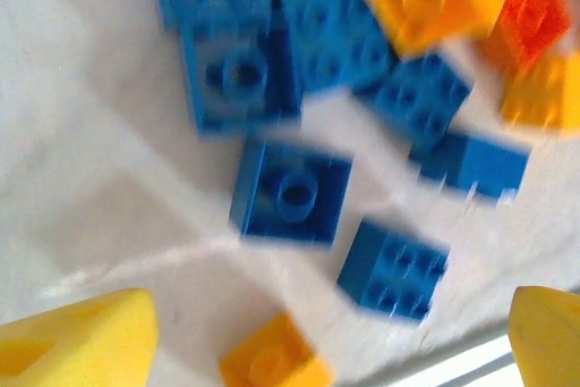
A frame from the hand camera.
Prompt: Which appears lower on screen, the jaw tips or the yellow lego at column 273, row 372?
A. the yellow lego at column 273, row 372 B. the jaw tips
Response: A.

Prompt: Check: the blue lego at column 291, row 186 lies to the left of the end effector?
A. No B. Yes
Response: B.

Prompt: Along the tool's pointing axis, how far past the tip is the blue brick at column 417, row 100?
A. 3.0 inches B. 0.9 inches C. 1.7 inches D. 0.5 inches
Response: A.

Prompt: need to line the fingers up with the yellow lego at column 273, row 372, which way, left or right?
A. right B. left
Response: B.

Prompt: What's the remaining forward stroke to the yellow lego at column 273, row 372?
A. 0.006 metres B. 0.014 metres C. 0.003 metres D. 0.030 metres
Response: D.

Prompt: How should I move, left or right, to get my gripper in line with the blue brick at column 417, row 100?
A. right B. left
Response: A.

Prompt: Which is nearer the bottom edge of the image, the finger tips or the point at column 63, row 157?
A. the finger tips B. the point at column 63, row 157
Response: A.

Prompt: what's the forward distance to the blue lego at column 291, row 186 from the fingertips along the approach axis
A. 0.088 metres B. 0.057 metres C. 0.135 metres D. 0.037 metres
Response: B.

